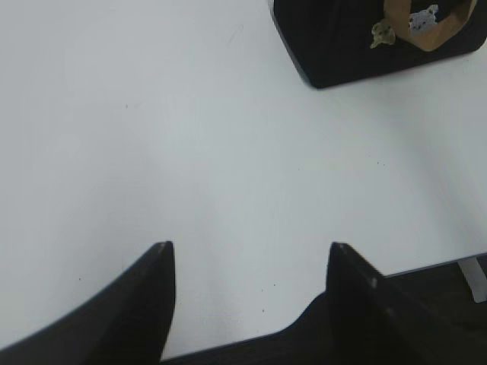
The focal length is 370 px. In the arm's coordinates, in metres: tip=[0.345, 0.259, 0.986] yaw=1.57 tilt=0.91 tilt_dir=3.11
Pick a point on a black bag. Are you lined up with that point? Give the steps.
Black bag: at (335, 46)
Spot straight below the gripper: (235, 349)
Error right in the picture ≈ 0.106 m
Error up in the picture ≈ 0.302 m
Picture right, in the arm's axes = (cos(yaw), sin(yaw)) = (cos(1.57), sin(1.57)) = (0.001, 1.000)
Picture up, in the arm's axes = (-sin(yaw), cos(yaw)) = (-1.000, 0.001)
Move = error right × picture right + error up × picture up = 0.106 × (0.001, 1.000) + 0.302 × (-1.000, 0.001) = (-0.302, 0.106) m
Goal = tip + move = (0.345, 0.259) + (-0.302, 0.106) = (0.043, 0.365) m
Length of the move = √((-0.302)² + 0.106²) = 0.320 m
Lined up (within 0.02 m)? 0.320 ≥ 0.02, so no
